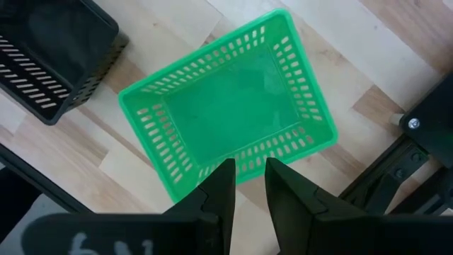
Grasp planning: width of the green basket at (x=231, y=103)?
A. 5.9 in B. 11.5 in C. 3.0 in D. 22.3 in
A
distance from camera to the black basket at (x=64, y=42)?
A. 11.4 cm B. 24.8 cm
B
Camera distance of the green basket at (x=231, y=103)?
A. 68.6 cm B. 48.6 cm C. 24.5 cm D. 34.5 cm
C
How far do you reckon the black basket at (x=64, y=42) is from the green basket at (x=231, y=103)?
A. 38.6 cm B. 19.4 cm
B
